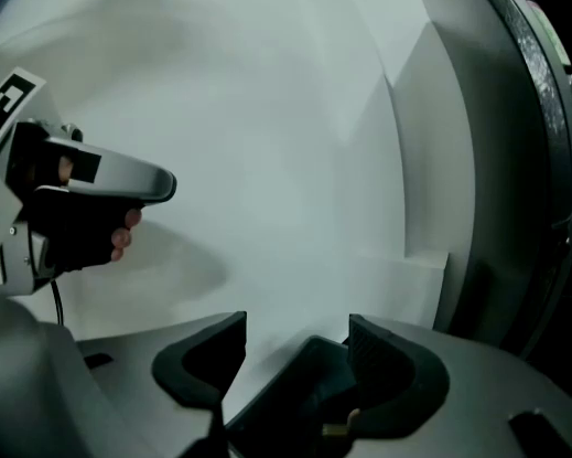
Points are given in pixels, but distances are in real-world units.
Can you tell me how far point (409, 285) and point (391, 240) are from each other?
132mm

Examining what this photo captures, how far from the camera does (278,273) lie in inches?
13.06

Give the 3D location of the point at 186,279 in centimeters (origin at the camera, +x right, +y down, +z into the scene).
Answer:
(-16.0, 7.9, 23.9)

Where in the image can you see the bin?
[294,428]

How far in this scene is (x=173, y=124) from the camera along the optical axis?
7.99 inches

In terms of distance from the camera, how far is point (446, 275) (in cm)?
33.8

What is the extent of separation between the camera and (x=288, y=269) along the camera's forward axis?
1.134 ft

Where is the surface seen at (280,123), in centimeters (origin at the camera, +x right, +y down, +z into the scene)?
(-1.3, -21.5, 30.8)

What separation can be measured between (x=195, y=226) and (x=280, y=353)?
347 mm

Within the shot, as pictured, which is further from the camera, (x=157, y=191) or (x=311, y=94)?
(x=311, y=94)

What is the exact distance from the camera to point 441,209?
12.83 inches

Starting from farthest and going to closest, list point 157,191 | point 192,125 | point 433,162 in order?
point 433,162, point 192,125, point 157,191

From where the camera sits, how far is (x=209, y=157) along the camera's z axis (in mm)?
242

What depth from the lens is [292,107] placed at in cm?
32.2

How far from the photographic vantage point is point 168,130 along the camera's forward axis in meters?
0.200

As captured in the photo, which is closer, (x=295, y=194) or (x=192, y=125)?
(x=192, y=125)

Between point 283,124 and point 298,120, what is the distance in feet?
0.146

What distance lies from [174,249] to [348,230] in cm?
41.8
